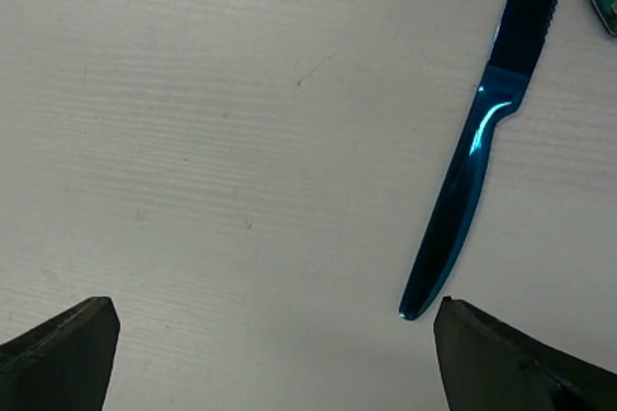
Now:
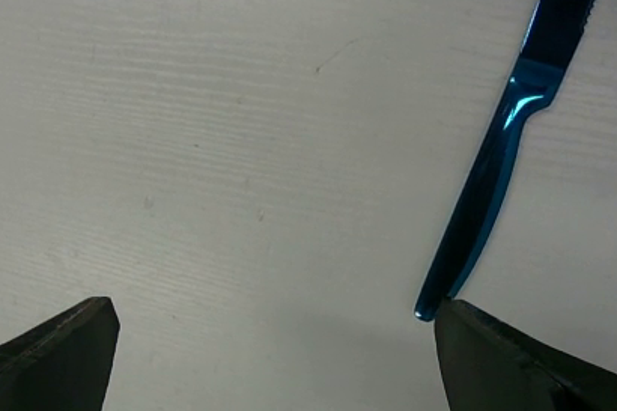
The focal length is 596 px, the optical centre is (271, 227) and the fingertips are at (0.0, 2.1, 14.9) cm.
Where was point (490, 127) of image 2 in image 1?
[462, 134]
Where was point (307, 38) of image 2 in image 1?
[288, 54]
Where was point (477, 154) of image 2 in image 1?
[451, 160]
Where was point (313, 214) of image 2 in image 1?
[299, 221]
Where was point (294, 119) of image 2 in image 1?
[277, 131]
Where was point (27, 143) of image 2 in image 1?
[21, 162]
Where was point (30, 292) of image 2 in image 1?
[25, 308]
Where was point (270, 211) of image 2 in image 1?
[257, 220]
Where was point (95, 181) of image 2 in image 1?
[88, 197]
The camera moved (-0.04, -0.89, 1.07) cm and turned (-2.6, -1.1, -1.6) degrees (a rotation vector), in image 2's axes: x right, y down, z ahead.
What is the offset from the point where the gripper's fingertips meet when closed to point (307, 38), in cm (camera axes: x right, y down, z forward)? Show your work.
In image 1: (288, 54)
Lens distortion: small
With the camera's turn undone = (288, 54) rotated by (2.6, 1.1, 1.6) degrees = (305, 25)
Disparity in y = 25 - 38 = -13 px
Pixels from centre = 25 - 227 = -202 px
Depth = (focal length * move down - pixels from centre * move ahead) / disparity = (596 * (-0.89) - (-202) * 1.07) / (-13) = (-530.44 - (-216.14)) / (-13) = -314.3 / (-13) = 24.2 cm
Right of the camera = (x - centre x) * depth / focal length = (307 - 271) * 24.2 / 596 = 1.5 cm
Down from the camera = (y - centre y) * depth / focal length = (38 - 227) * 24.2 / 596 = -7.7 cm
Offset = (right, down, depth) - fingertips = (1.5, -7.7, 24.2) - (0.0, 2.1, 14.9) = (1.5, -9.8, 9.3) cm
Between the fingers? no
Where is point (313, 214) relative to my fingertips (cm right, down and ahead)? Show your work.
In image 1: (299, 221)
Lens distortion: small
With the camera's turn undone = (299, 221) rotated by (2.6, 1.1, 1.6) degrees = (311, 195)
Disparity in y = 195 - 214 = -19 px
Pixels from centre = 195 - 227 = -32 px
Depth = (focal length * move down - pixels from centre * move ahead) / disparity = (596 * (-0.89) - (-32) * 1.07) / (-19) = (-530.44 - (-34.24)) / (-19) = -496.2 / (-19) = 26.1 cm
Right of the camera = (x - centre x) * depth / focal length = (313 - 271) * 26.1 / 596 = 1.8 cm
Down from the camera = (y - centre y) * depth / focal length = (214 - 227) * 26.1 / 596 = -0.6 cm
Offset = (right, down, depth) - fingertips = (1.8, -0.6, 26.1) - (0.0, 2.1, 14.9) = (1.8, -2.7, 11.2) cm
Between the fingers? no
